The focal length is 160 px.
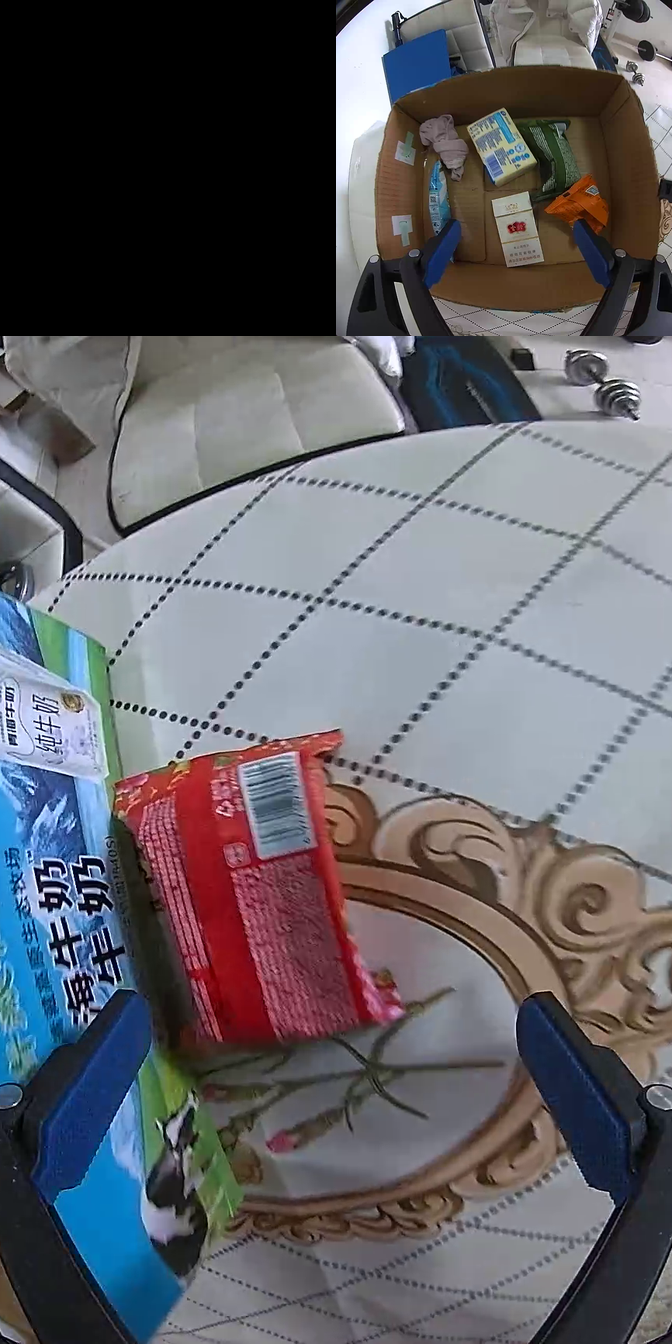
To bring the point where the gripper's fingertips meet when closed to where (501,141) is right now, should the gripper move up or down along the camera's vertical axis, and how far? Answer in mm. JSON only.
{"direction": "up", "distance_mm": 77}

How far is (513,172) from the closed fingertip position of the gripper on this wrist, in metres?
0.080

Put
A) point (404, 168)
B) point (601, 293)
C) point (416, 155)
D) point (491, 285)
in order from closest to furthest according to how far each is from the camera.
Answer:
1. point (601, 293)
2. point (491, 285)
3. point (404, 168)
4. point (416, 155)

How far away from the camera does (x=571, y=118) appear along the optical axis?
239 millimetres

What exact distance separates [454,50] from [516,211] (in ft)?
2.444

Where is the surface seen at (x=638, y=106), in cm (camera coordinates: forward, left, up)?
(12.4, -15.5, 7.6)

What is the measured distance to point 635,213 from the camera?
0.442ft

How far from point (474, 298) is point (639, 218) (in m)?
0.207

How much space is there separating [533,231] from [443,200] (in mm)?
144

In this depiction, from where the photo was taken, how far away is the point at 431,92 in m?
0.183

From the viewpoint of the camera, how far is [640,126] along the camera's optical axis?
0.129 m

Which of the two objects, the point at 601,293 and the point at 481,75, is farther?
the point at 481,75

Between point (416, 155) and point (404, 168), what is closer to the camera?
point (404, 168)

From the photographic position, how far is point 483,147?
8.25 inches

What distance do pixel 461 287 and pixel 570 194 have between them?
174mm

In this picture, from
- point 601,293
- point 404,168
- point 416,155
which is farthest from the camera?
point 416,155

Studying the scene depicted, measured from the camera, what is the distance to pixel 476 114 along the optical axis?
242mm

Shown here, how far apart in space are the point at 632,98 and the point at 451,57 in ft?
2.508

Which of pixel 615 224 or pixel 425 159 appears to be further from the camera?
pixel 425 159

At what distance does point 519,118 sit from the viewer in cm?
25.3

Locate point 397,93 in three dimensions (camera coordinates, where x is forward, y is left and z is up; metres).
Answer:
(0.521, 0.470, 0.331)

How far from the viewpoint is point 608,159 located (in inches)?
8.33

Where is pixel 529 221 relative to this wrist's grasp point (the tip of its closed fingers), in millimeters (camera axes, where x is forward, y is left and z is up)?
(81, -24, -33)

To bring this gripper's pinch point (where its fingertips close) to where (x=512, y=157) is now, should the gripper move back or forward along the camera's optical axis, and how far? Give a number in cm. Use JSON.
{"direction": "forward", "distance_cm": 7.3}

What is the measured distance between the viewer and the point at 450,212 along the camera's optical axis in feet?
0.781

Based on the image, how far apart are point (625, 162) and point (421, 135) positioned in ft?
1.010

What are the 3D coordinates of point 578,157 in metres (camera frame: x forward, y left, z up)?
(0.226, -0.116, 0.017)
